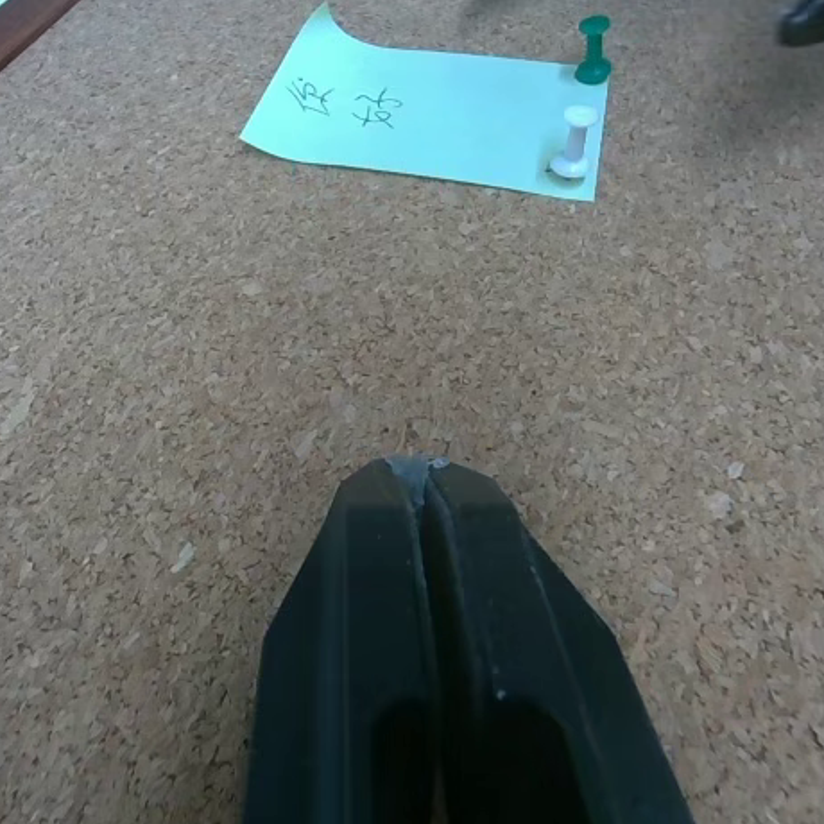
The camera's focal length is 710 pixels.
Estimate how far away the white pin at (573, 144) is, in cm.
13.4
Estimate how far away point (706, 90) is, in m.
0.160
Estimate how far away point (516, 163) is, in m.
0.149
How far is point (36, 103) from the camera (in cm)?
17.3
